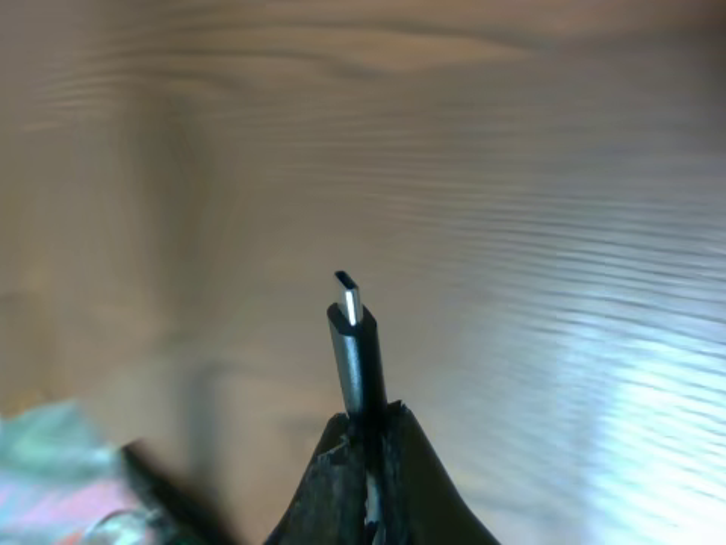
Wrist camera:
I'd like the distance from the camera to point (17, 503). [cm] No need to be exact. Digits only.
87
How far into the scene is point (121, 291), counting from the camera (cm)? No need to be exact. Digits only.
49
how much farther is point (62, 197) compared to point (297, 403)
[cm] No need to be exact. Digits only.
25
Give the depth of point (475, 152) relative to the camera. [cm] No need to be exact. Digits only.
18
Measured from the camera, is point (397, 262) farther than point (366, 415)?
Yes
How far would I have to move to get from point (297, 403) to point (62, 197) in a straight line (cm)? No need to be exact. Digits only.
43
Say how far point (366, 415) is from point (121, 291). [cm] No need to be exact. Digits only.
48
